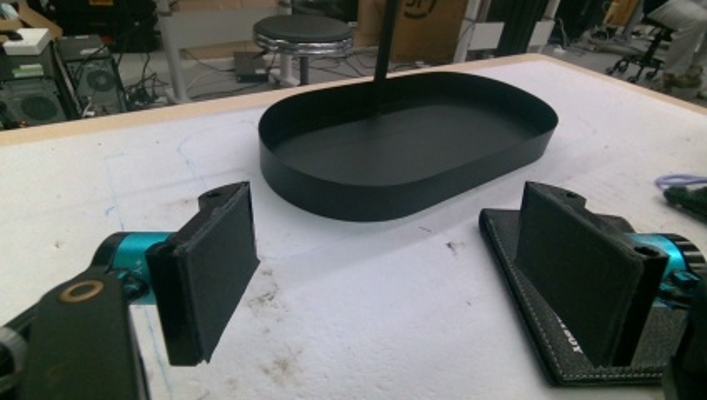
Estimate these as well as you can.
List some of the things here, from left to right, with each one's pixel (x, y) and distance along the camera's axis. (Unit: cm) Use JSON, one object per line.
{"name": "computer tower", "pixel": [34, 89], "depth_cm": 107.0}
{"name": "computer tower", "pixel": [94, 74], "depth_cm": 127.9}
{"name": "black round stool", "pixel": [302, 37], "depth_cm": 100.9}
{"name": "black oval tray", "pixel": [359, 152], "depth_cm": 30.9}
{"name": "cardboard box", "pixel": [361, 40], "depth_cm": 262.2}
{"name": "cardboard box", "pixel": [426, 32], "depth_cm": 233.0}
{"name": "black leather case", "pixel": [561, 354], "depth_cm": 16.8}
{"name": "office chair", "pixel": [647, 59], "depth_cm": 273.2}

